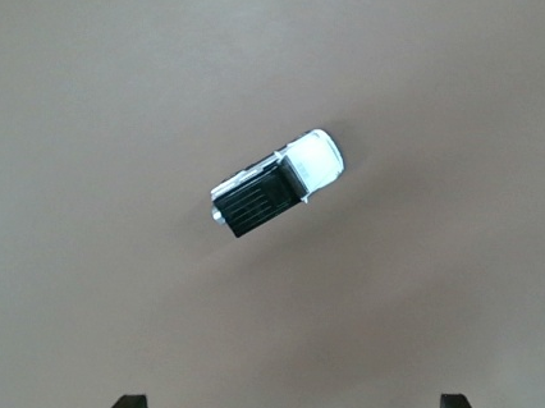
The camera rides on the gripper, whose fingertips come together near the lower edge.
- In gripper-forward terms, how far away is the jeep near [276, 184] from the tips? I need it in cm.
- 30.1 cm.
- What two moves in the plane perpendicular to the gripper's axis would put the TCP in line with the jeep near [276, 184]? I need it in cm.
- 3.6 cm to the left; 6.7 cm up.
